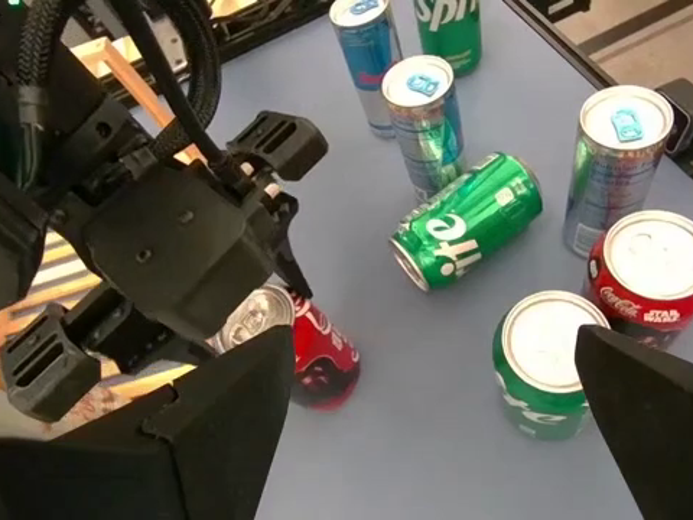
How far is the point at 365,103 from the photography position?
1.544ft

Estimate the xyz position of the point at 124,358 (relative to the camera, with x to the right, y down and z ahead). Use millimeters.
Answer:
(-99, 45, 219)

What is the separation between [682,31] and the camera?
4.468 ft

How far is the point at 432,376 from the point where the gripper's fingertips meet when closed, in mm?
272

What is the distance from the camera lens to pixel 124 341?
21.8cm

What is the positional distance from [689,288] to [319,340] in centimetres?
21.3

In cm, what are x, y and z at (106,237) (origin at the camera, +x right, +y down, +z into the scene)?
(-8.2, -0.8, 16.9)

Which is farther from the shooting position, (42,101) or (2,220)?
(42,101)

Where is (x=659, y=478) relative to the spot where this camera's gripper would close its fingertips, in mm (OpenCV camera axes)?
(32, 17, -34)

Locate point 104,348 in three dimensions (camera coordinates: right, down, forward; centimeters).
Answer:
(-10.5, 3.9, 21.5)

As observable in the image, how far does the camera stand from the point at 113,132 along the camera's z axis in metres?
0.17

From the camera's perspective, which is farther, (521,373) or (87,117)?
(521,373)

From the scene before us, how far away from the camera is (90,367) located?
211 millimetres

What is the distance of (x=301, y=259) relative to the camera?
459 mm

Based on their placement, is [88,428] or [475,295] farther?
[475,295]

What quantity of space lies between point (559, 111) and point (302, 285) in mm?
331

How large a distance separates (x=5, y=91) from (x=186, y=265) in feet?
0.23

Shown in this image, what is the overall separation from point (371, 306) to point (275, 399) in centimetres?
32.1

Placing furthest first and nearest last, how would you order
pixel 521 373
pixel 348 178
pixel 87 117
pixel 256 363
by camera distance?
pixel 348 178, pixel 521 373, pixel 87 117, pixel 256 363

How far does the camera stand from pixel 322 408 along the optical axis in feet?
1.21

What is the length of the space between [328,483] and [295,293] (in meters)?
0.16

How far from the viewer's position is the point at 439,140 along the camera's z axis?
35.3 cm

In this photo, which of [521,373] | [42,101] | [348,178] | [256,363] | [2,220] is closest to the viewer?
[256,363]

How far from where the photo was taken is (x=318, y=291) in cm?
43.6

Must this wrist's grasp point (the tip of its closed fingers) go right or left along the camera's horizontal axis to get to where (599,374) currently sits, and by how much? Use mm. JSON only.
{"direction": "right", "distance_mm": 31}

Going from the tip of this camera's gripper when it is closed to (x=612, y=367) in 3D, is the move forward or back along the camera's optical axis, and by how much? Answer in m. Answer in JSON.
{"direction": "back", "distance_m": 0.022}

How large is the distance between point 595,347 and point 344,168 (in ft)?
1.40
